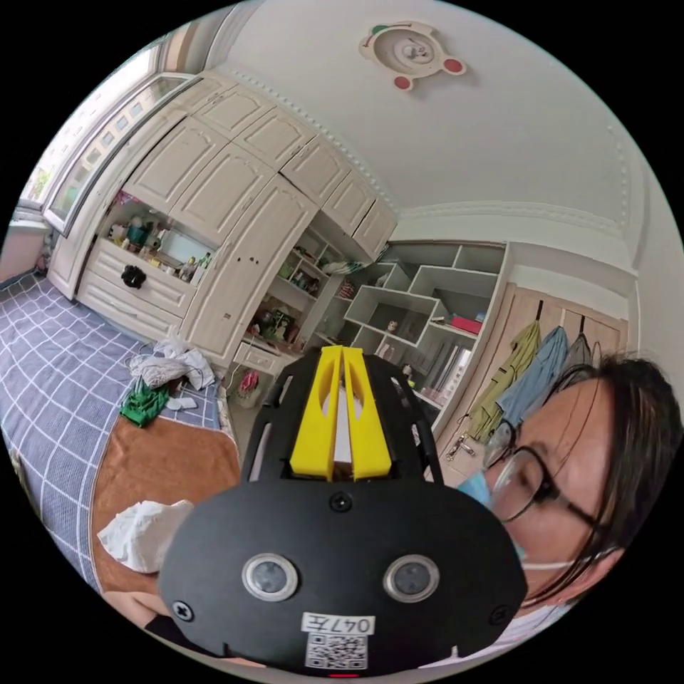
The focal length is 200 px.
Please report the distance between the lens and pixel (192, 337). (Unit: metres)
2.07 meters.
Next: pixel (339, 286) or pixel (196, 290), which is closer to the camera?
Pixel (196, 290).
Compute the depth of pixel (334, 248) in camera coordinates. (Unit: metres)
3.59 meters.
